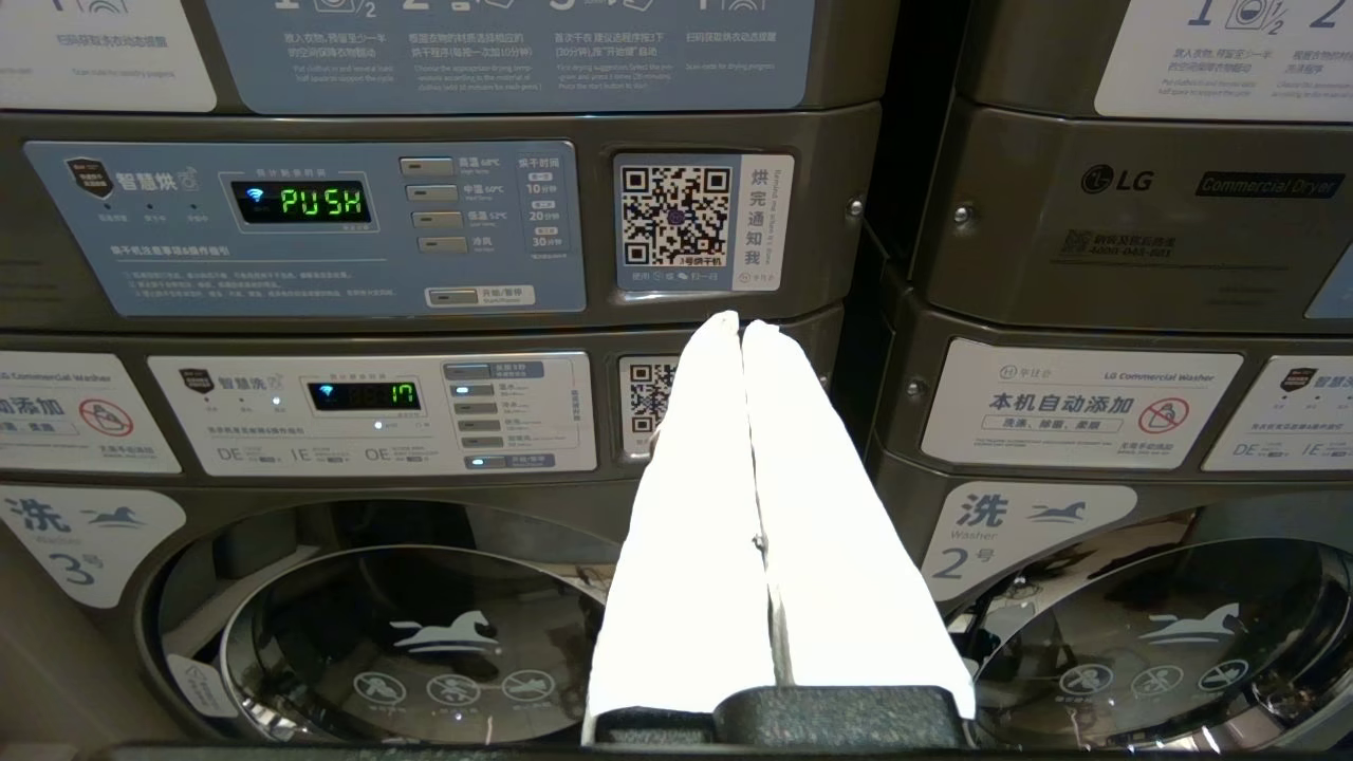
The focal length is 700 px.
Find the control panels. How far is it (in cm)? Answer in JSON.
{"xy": [307, 227], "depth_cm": 38.1}
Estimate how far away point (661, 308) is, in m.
0.430
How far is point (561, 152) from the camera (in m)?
0.365
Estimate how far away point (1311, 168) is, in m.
0.378
